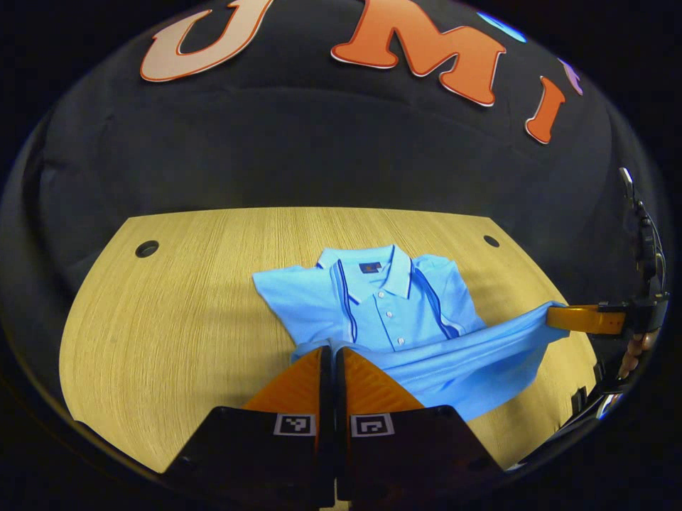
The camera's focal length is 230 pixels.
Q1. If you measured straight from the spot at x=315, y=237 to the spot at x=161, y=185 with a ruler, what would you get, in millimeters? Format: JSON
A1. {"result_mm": 369}

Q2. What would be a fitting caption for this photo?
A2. Orange-tipped grippers handle a blue garment on a table in front of a black backdrop.

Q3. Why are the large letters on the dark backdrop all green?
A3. They aren't green; the large letters are orange and a pale peach colour.

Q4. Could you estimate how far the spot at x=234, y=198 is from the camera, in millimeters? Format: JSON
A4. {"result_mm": 437}

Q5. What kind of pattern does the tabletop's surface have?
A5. Wood grain

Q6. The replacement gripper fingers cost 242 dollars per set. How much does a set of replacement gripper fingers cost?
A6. 242 dollars

